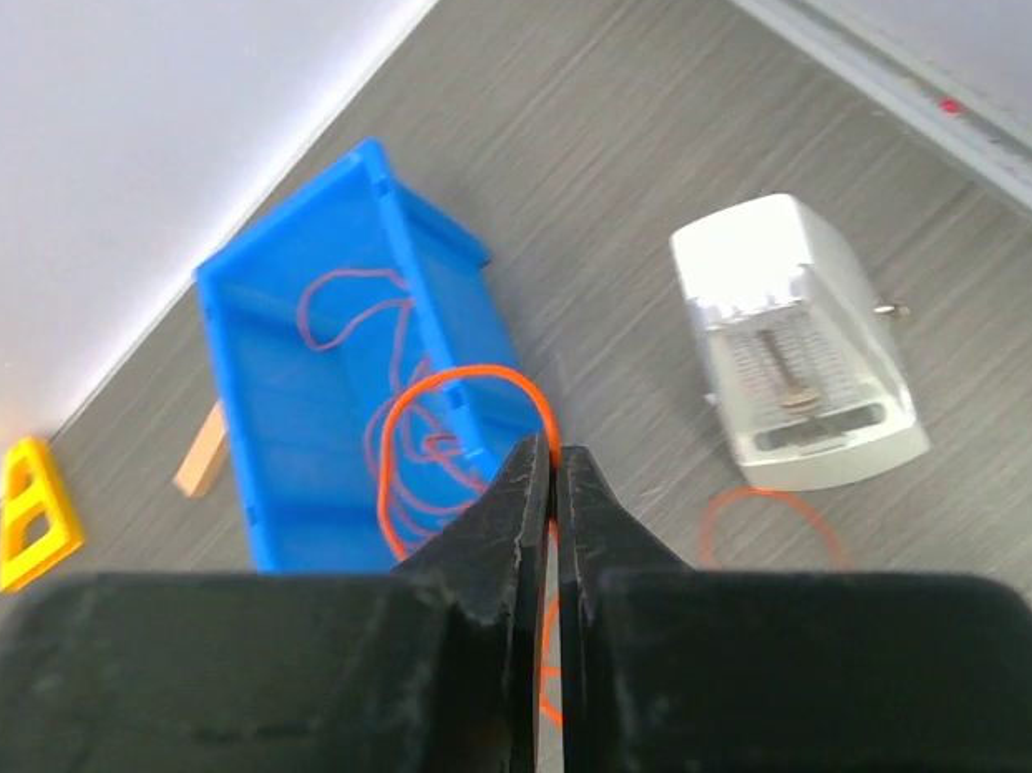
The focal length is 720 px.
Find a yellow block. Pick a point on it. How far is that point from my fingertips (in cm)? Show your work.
Where the fingertips would meet: at (551, 458), depth ~ 14.9 cm
Yellow block: at (32, 486), depth ~ 64.3 cm
Ahead = object depth - fingertip depth = 64.3 - 14.9 = 49.4 cm
Right of the fingertips ~ -48.1 cm
Down from the fingertips ~ 8.3 cm
Distance = sqrt(ahead**2 + right**2 + down**2) = sqrt(49.4**2 + (-48.1)**2 + 8.3**2) = 69.4 cm
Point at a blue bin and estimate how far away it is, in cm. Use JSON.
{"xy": [354, 224], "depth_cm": 45.6}
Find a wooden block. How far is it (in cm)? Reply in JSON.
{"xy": [198, 473], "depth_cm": 55.8}
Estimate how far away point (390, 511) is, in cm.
48.0
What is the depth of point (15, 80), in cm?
46.8
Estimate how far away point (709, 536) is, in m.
0.397
